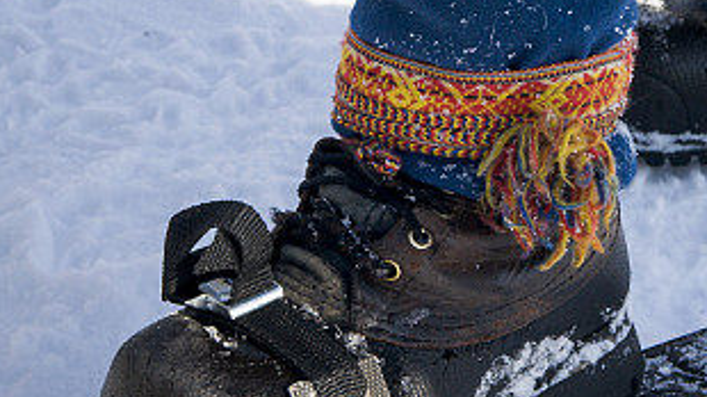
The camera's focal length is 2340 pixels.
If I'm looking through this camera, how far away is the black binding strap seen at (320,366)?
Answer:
Its depth is about 111.2 centimetres.
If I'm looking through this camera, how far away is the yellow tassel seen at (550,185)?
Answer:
Its depth is about 114.6 centimetres.
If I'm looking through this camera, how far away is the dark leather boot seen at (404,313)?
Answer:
Its depth is about 114.4 centimetres.
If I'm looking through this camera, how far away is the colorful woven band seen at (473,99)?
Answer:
Its depth is about 114.0 centimetres.
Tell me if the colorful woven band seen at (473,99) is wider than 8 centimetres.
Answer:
Nope
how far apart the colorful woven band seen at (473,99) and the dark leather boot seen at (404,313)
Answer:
Somewhere around 11.0 centimetres.
